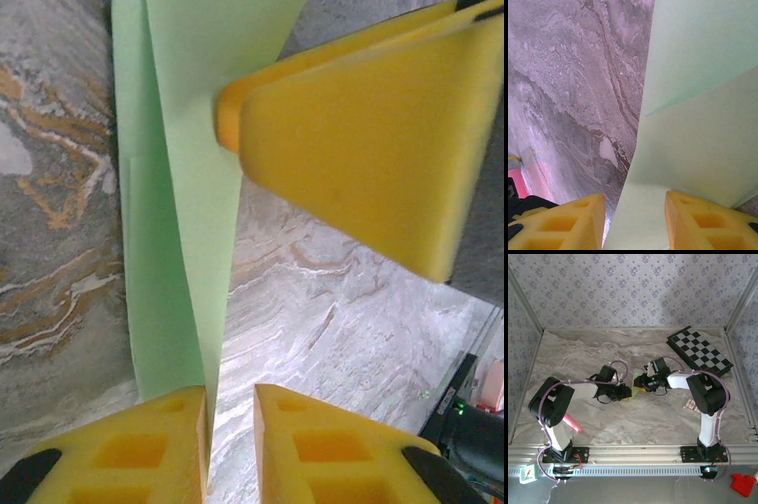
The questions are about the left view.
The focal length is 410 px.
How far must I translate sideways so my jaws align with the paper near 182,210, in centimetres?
Left: 1.2 centimetres
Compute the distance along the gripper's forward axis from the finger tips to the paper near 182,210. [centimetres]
2.6 centimetres
